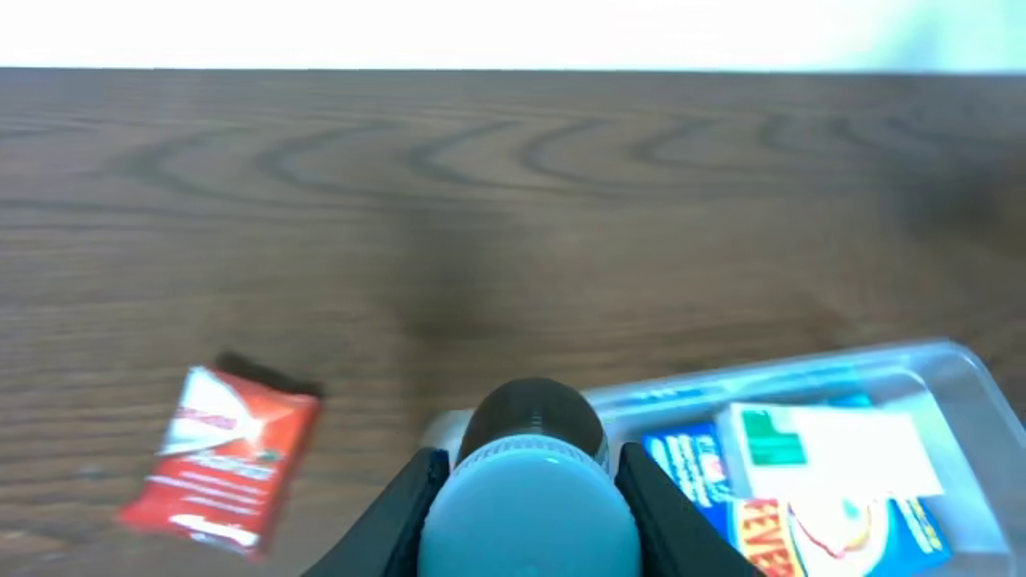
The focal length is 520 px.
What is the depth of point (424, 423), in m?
0.324
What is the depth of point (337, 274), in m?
0.359
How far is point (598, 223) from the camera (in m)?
0.414
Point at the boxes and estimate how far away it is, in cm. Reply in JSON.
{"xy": [818, 454], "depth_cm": 29.4}
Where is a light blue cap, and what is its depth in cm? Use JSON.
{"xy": [529, 505], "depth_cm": 7.0}
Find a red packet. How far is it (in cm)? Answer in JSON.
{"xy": [225, 452], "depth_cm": 26.6}
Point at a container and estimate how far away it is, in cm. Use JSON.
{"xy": [967, 367], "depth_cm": 29.0}
